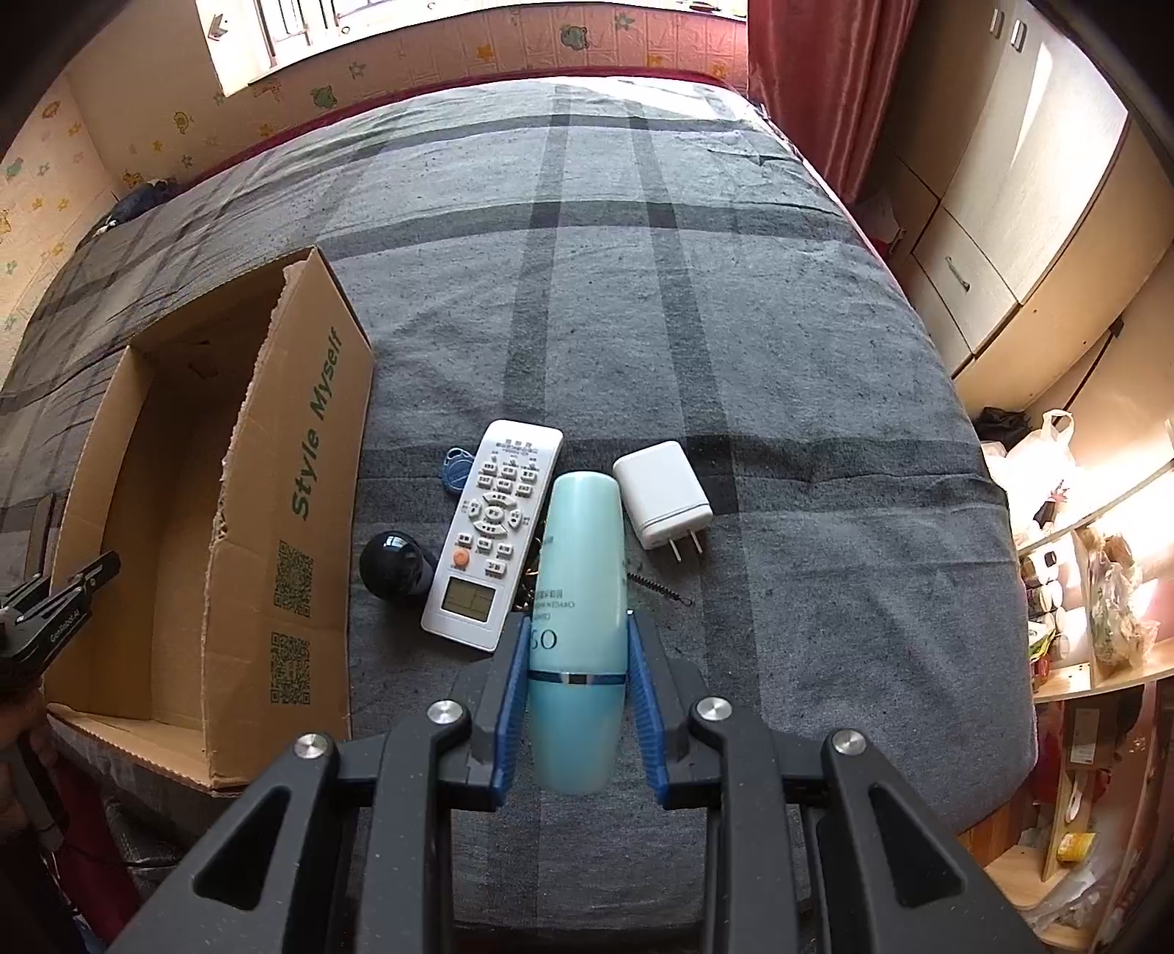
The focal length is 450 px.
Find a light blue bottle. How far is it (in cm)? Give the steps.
Position in the image: (580, 601)
Edge pixels: (531, 633), (626, 633)
Size in pixels = 626 - 531 = 95 px
True size: about 2.3 cm
Depth = focal length * true size / size in pixels = 450 * 2.3 / 95 = 10.9 cm
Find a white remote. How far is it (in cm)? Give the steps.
Position in the image: (478, 571)
Edge pixels: (457, 641), (524, 424)
Size in pixels = sqrt((524 - 457)^2 + (641 - 424)^2) = 227 px
True size: about 13.2 cm
Depth = focal length * true size / size in pixels = 450 * 13.2 / 227 = 26.2 cm
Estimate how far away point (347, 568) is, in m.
0.249
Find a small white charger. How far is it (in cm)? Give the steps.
Position in the image: (666, 505)
Edge pixels: (641, 449), (681, 537)
Size in pixels = sqrt((681 - 641)^2 + (537 - 449)^2) = 97 px
True size: about 5.4 cm
Depth = focal length * true size / size in pixels = 450 * 5.4 / 97 = 25.1 cm
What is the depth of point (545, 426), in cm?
28.5
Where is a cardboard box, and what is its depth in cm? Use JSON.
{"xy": [213, 660], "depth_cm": 12.3}
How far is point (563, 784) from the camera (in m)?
0.099
